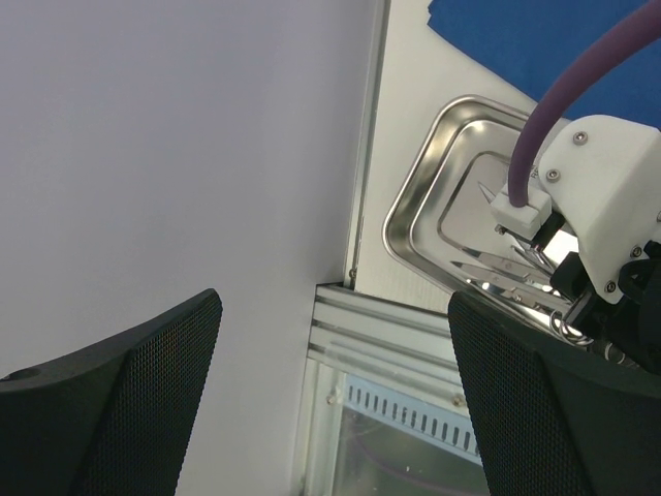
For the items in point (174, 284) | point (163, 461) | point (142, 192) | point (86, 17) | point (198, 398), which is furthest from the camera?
point (174, 284)

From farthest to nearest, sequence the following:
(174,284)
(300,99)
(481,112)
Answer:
(300,99), (481,112), (174,284)

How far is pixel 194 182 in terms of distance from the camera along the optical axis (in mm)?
326

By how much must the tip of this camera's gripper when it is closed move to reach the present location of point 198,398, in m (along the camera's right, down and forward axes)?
(-0.043, 0.026, -0.022)

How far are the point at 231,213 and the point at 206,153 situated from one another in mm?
59

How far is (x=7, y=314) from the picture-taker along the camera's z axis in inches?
9.46

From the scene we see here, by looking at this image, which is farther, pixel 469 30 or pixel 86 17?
pixel 469 30

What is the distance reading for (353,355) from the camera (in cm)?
45.8

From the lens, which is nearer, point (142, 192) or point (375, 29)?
point (142, 192)

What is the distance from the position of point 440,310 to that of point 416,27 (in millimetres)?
293

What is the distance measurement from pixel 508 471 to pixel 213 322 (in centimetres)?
10.1

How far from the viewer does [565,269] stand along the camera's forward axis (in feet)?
0.674

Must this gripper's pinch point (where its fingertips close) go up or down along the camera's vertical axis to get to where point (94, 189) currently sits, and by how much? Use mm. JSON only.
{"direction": "up", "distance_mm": 61}

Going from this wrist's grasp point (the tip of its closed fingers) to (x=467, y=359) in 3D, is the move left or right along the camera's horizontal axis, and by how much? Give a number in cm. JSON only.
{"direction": "right", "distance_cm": 4.3}

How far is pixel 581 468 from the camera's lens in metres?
0.070

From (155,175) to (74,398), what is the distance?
259 mm

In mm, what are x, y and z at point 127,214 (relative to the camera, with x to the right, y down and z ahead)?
(-149, -26, 285)

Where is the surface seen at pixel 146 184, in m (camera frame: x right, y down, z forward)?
(-0.140, -0.049, 0.293)

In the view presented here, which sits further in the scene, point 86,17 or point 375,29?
point 375,29

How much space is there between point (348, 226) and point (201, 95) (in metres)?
0.246

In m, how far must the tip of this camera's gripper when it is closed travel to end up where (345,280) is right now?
0.369

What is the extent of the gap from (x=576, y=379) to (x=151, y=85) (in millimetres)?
306

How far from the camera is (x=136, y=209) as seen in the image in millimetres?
290

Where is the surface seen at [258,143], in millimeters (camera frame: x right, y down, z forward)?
(-73, -100, 375)

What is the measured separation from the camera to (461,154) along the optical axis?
1.269 ft

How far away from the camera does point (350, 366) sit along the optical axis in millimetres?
459

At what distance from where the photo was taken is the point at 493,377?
0.359ft
